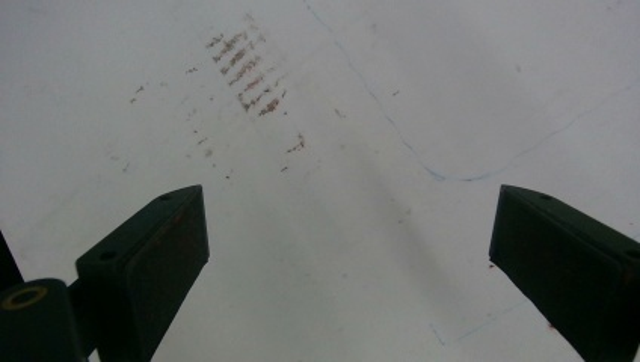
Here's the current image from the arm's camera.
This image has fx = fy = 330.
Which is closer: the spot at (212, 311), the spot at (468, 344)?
The spot at (468, 344) sits closer.
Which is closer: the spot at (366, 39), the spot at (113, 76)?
The spot at (366, 39) sits closer.
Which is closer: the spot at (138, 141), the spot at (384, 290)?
The spot at (384, 290) sits closer.
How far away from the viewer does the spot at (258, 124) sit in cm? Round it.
23 cm.
